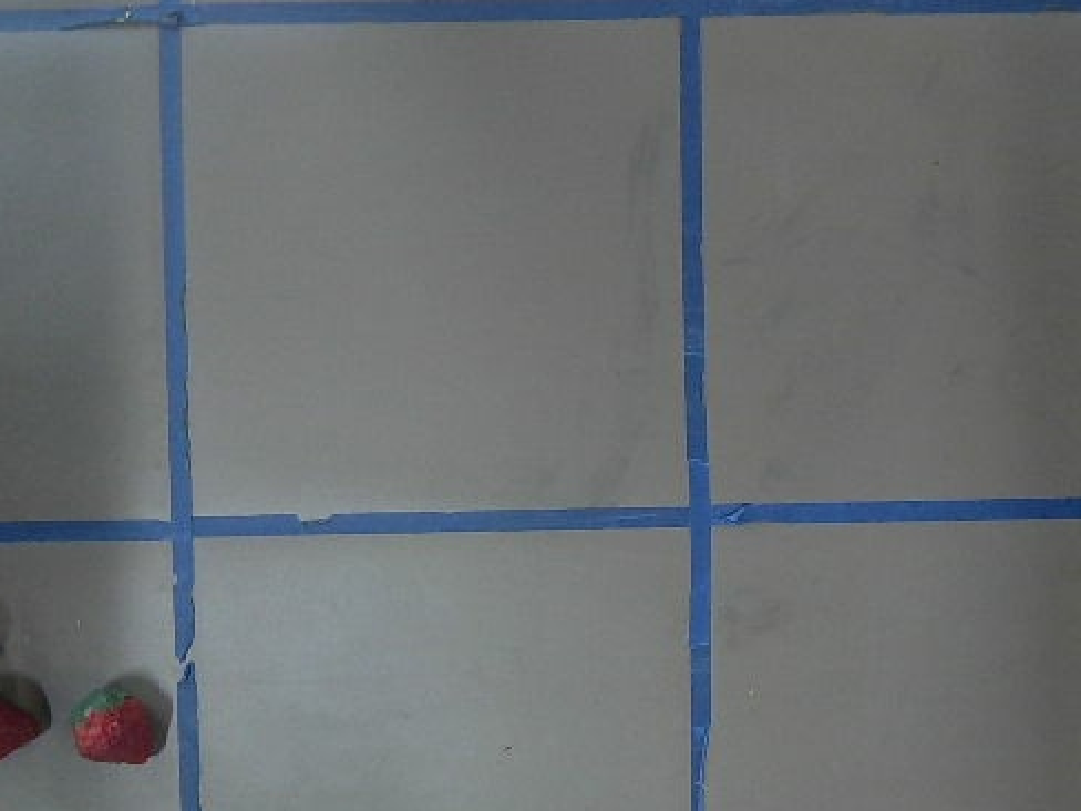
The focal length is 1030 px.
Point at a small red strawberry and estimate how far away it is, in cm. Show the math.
Location: (111, 723)
Edge pixels: (114, 688), (114, 761)
Size in pixels = 761 - 688 = 73 px
Real size ≈ 3.3 cm
Depth = focal length · real size / size in pixels = 1030 · 3.3 / 73 = 46.6 cm
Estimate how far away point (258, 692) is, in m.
0.490
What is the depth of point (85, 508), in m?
0.484
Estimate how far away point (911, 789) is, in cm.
49.8
